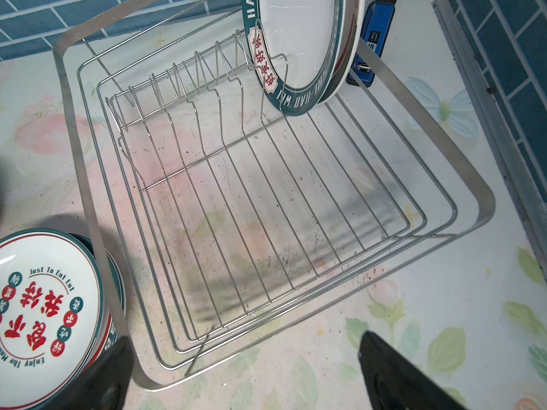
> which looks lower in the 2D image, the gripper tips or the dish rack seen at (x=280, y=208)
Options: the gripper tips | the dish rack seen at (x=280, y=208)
the gripper tips
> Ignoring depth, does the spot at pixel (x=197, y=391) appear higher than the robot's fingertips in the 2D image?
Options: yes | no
no
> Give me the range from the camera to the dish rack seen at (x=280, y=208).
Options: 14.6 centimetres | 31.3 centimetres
31.3 centimetres
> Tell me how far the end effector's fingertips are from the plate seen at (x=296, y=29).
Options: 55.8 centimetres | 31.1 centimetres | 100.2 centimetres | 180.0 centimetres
31.1 centimetres
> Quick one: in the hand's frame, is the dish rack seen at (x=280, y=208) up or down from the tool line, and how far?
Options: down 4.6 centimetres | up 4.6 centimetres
down 4.6 centimetres
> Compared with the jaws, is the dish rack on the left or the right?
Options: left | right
right
